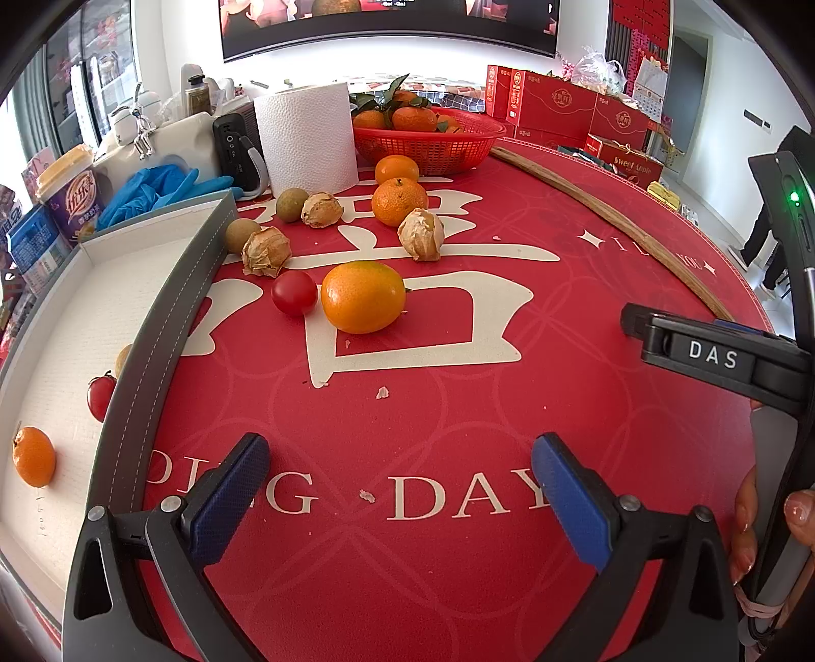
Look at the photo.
> If the items were numbered upward starting from the bottom of the picture, which of the paper towel roll seen at [304, 125] or the large orange seen at [363, 293] gets the smaller number?
1) the paper towel roll
2) the large orange
2) the large orange
> After mirroring the image top-to-bottom, which would appear higher, the paper towel roll seen at [304, 125] or the large orange seen at [363, 293]?
1) the large orange
2) the paper towel roll
1) the large orange
